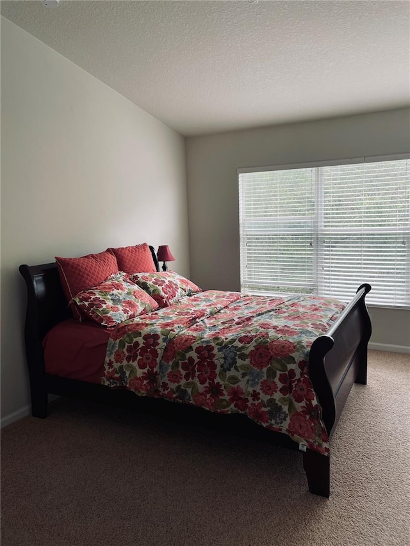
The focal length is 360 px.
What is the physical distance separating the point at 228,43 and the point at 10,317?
2472 mm

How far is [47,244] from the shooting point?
2.76 metres

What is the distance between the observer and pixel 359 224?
13.2 ft

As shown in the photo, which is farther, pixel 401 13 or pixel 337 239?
pixel 337 239

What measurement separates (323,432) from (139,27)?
267 centimetres

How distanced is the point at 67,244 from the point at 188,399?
1.68 metres

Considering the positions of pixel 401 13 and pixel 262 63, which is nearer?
pixel 401 13

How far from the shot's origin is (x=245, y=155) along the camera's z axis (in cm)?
450

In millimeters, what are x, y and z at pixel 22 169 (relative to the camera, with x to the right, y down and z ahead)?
(-1294, -734, 2537)

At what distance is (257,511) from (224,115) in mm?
3694

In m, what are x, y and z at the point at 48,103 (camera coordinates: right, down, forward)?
(-1.20, -1.30, 2.74)

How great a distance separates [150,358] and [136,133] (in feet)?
8.57

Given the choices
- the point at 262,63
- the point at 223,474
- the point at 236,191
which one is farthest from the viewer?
the point at 236,191

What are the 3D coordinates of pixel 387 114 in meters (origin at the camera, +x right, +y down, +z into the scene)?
(1.93, -1.68, 3.79)

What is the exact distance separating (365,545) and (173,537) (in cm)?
82

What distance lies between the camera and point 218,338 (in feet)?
6.88

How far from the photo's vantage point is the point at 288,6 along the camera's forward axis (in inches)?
86.3

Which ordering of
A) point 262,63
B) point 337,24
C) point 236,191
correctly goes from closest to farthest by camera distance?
point 337,24 → point 262,63 → point 236,191

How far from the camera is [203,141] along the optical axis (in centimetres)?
471

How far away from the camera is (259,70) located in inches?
116

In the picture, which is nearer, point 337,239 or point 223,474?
point 223,474

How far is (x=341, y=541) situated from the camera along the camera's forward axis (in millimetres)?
1543

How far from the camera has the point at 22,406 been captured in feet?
8.48
